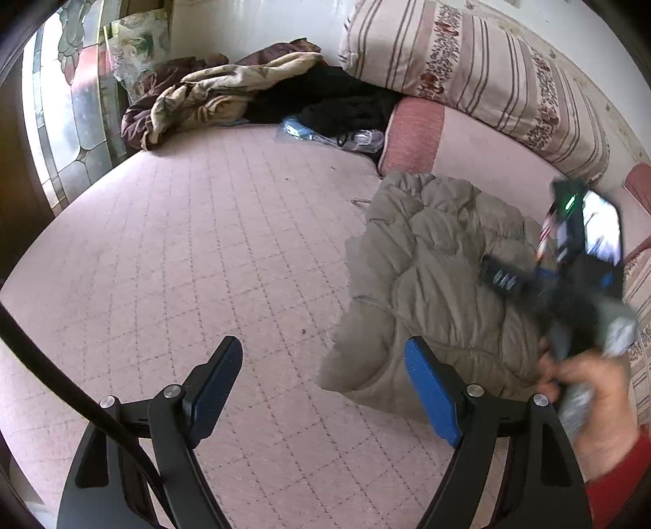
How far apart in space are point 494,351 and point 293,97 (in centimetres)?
65.8

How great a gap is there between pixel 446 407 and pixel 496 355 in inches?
4.11

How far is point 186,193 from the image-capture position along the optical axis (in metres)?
0.336

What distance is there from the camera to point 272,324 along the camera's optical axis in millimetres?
229

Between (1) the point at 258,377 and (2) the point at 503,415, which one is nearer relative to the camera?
(2) the point at 503,415

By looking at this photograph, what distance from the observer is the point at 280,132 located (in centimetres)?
50.5

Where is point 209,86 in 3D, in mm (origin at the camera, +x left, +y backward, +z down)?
(270, -424, -438)

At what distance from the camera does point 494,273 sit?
170 mm

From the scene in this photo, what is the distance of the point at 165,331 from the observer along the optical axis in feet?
0.646

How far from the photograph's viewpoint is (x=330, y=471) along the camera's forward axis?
0.150m

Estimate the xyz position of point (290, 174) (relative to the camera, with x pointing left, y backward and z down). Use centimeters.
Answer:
(5.9, -40.7, -16.9)

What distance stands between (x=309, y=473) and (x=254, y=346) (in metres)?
0.120

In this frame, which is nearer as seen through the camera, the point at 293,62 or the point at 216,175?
the point at 216,175

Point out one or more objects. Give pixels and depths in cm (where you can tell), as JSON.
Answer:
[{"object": "striped duvet", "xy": [468, 61]}, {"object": "khaki padded jacket", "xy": [440, 281], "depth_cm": 17.8}, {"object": "brown-and-beige blanket", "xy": [204, 94], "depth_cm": 43.0}, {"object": "stained-glass door", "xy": [73, 102]}]

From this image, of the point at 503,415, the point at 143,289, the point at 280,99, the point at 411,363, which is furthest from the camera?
the point at 280,99

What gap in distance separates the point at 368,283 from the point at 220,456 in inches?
6.85

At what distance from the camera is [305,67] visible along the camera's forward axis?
1.531ft

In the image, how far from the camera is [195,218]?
30.3 cm
